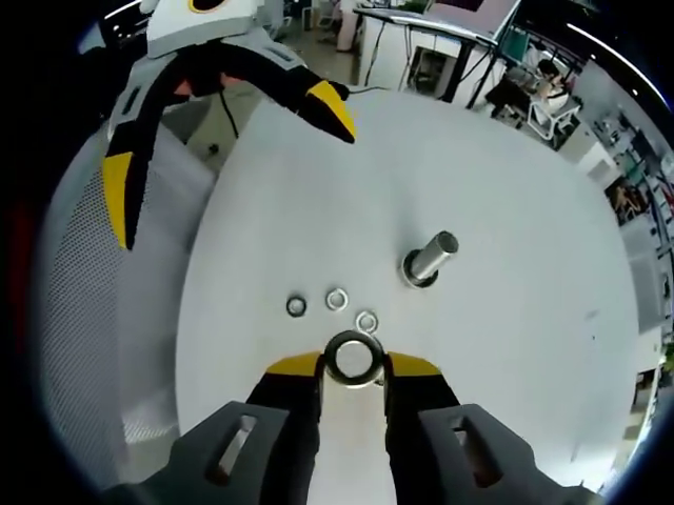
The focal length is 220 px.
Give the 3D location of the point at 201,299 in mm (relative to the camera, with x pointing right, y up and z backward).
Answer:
(-138, -40, -178)

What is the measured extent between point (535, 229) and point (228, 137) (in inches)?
68.77

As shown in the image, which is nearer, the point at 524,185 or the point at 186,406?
the point at 186,406

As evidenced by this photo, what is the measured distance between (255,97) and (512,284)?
2334 mm

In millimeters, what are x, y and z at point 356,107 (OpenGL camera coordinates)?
(16, 242, -304)

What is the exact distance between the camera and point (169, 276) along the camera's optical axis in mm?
182

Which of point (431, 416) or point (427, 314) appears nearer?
point (431, 416)

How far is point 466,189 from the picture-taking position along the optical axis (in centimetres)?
24.9

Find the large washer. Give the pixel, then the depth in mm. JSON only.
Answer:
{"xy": [353, 359], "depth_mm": 154}

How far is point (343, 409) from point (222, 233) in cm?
20.3

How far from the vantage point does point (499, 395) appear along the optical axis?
157 millimetres

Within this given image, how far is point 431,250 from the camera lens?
0.149m

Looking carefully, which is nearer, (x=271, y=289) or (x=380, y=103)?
(x=271, y=289)

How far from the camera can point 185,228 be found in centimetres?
20.4

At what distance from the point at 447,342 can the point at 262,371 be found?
0.163m

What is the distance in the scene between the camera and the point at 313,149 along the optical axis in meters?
0.256

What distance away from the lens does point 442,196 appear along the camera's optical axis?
9.49 inches

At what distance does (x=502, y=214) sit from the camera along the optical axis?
0.792ft

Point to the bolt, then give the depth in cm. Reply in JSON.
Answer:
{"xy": [428, 261], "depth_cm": 15.8}
